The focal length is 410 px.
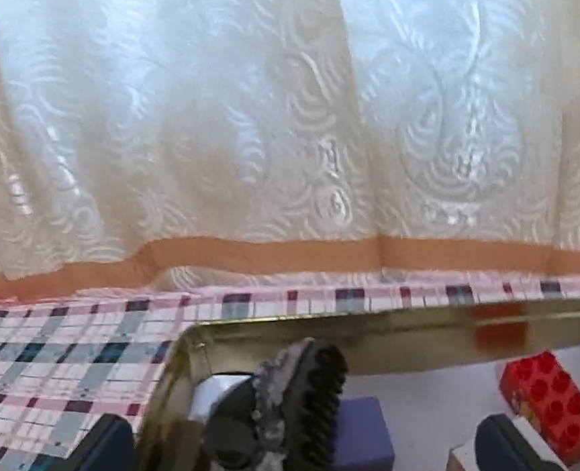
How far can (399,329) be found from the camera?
206 mm

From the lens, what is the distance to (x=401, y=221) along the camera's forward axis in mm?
313

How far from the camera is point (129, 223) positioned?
33.3cm

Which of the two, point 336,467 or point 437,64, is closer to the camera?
point 336,467

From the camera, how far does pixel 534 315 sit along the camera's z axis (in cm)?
20.0

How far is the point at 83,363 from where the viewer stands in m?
0.26

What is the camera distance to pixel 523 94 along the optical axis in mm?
243

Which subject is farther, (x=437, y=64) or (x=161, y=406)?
(x=437, y=64)

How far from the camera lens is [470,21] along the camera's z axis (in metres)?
0.23

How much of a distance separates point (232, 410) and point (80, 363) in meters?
0.17

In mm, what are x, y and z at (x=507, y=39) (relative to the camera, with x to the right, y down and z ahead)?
(142, -138, 226)

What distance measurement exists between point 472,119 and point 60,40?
307 millimetres

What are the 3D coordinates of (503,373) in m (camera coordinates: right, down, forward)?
(0.115, 0.071, 0.190)

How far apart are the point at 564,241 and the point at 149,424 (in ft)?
1.10

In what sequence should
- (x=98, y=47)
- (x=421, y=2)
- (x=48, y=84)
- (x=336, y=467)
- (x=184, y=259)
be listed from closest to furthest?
(x=336, y=467), (x=421, y=2), (x=48, y=84), (x=98, y=47), (x=184, y=259)

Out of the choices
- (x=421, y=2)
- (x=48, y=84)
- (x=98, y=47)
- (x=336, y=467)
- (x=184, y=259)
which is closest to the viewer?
(x=336, y=467)

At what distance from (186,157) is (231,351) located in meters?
0.17

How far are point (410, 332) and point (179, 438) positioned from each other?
0.13 meters

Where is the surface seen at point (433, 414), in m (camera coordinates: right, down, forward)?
(0.074, 0.090, 0.186)

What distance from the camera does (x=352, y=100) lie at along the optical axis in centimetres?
26.7

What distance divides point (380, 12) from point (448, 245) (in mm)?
186

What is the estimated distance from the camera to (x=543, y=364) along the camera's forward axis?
0.593 feet
